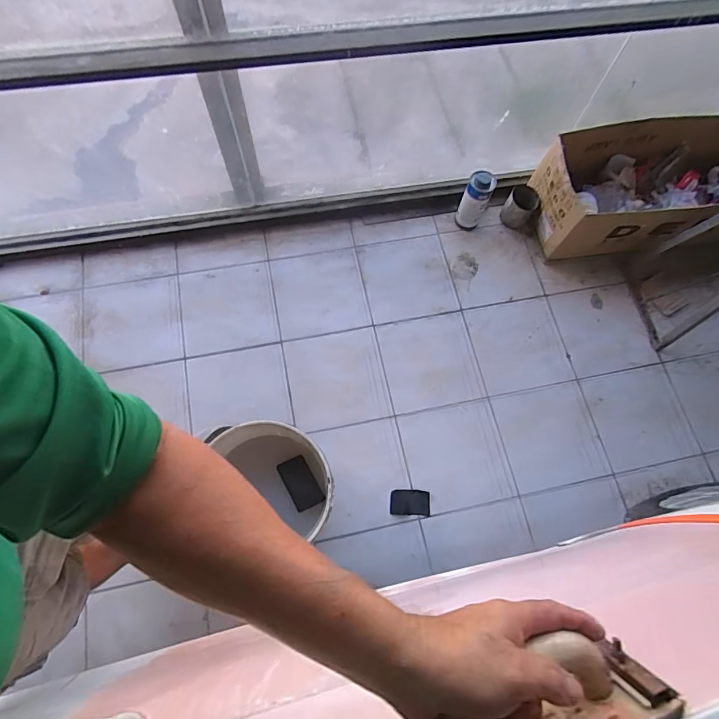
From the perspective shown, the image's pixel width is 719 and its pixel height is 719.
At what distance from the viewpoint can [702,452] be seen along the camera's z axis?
1363 millimetres

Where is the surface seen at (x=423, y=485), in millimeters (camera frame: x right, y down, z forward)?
(186, 368, 1277)

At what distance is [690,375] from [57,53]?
1950 mm

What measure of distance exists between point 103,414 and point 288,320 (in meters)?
1.232

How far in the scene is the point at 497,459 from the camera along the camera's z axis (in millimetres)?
1311

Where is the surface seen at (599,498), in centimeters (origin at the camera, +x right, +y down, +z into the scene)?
(70.7, 41.1, 128.9)

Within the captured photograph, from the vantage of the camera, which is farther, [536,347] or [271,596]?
[536,347]

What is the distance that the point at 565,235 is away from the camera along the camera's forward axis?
139.9 cm

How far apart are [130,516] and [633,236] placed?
1630 millimetres

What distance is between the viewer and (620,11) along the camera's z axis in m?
1.086

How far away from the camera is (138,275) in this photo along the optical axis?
1.534 m

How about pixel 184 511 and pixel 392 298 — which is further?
pixel 392 298

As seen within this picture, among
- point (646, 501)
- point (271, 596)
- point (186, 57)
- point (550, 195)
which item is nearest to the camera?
point (271, 596)

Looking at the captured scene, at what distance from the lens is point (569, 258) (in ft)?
5.035

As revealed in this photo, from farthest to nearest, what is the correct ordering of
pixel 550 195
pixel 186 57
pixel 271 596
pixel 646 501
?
pixel 550 195
pixel 646 501
pixel 186 57
pixel 271 596

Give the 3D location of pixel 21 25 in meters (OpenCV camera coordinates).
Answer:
(-0.687, -0.679, 0.889)

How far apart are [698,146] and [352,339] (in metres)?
1.413

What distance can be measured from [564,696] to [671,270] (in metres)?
1.715

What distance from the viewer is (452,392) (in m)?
1.386

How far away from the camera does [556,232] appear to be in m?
1.426

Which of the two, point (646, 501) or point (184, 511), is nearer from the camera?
point (184, 511)

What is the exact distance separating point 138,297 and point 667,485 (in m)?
1.809

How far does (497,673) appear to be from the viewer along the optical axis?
0.269 meters
